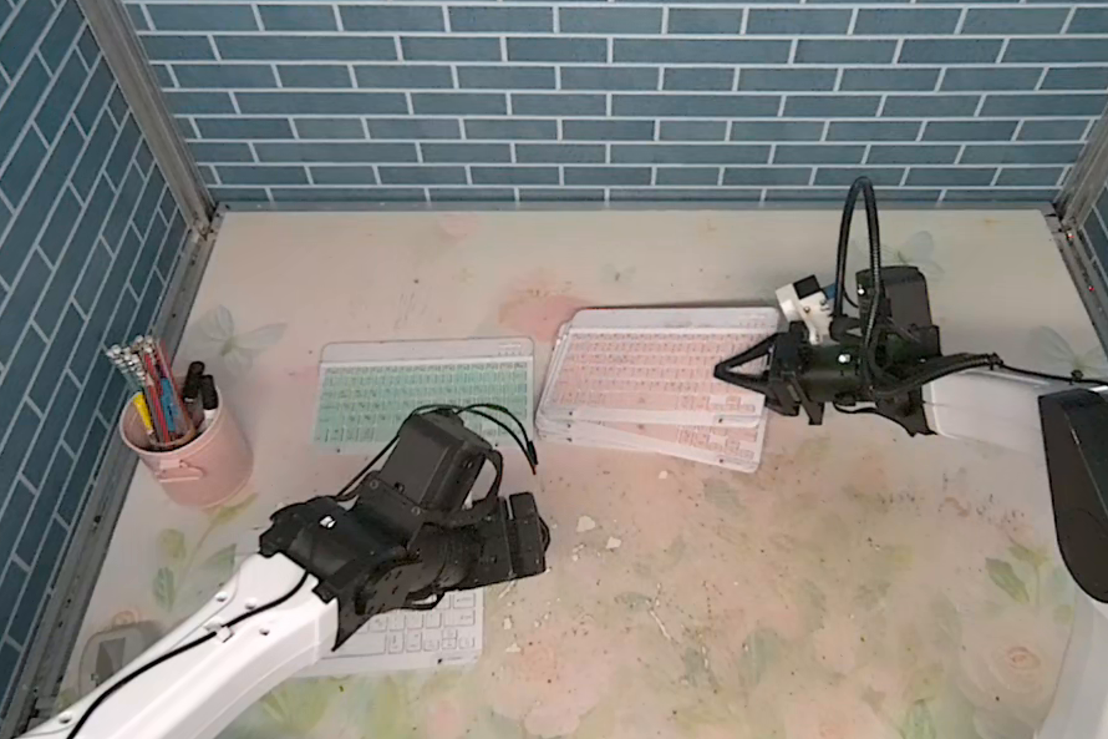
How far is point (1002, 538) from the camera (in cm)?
94.3
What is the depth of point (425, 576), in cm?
65.5
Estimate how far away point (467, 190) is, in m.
1.255
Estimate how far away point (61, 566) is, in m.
0.961
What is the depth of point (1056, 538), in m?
0.582
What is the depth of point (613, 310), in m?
1.081
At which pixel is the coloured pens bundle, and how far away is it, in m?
(171, 408), 0.886 m
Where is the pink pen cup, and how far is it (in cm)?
(213, 467), 90.7 cm
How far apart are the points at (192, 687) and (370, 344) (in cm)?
63.5
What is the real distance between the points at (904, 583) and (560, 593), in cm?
34.0
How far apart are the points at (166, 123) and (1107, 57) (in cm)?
114.8
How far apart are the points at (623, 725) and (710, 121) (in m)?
0.705
